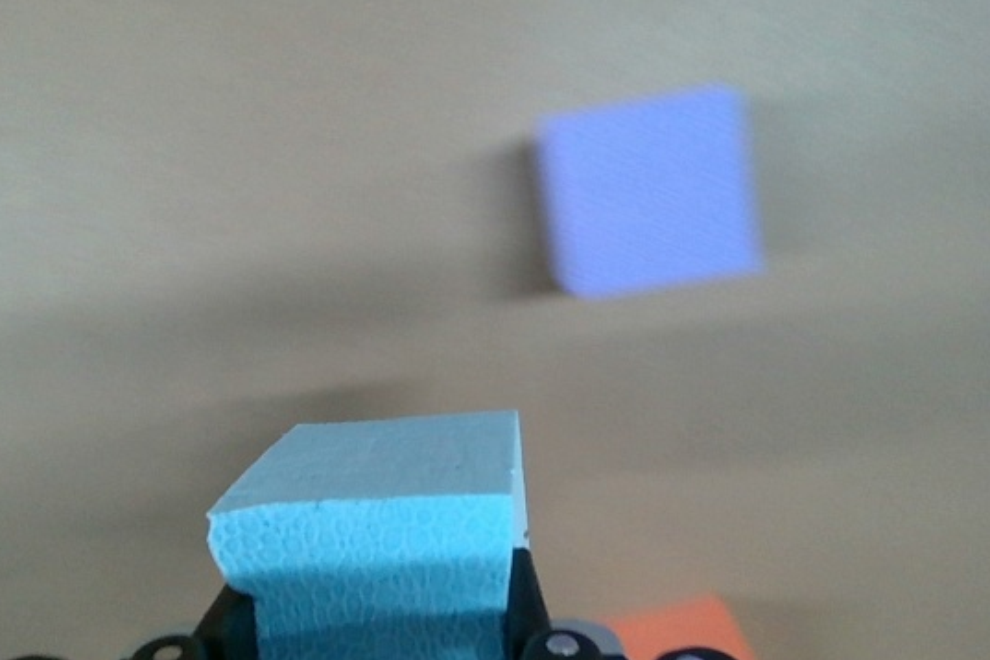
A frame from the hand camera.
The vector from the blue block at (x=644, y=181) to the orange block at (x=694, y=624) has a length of 20.7 cm.
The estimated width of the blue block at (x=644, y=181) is 6.3 cm.
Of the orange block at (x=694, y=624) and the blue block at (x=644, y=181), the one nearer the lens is the blue block.
